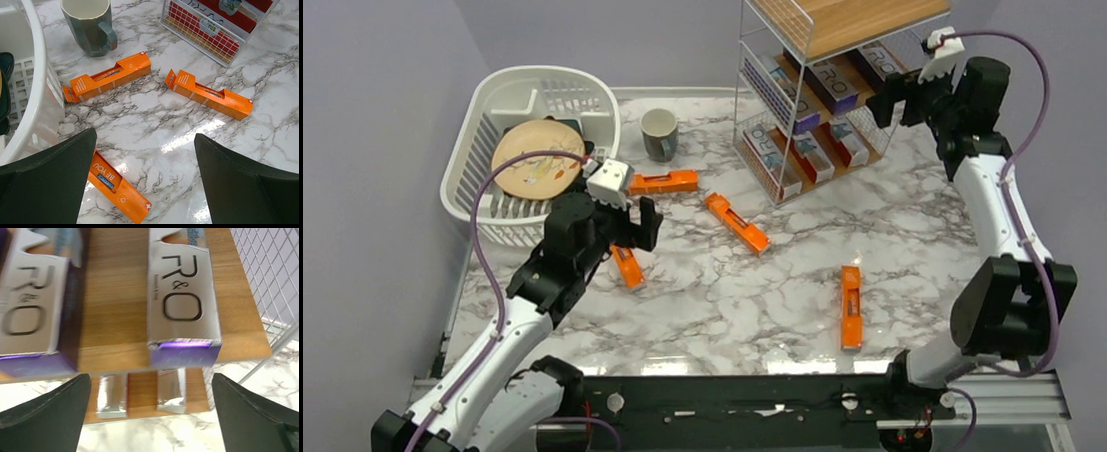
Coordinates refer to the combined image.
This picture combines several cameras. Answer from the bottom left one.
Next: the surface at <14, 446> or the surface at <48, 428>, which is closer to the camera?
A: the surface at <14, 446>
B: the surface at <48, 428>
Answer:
A
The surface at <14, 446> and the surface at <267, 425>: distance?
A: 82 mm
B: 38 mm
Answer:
A
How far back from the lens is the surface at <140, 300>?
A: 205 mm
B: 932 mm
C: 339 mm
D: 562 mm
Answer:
A
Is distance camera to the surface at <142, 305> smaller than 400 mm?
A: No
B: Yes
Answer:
B
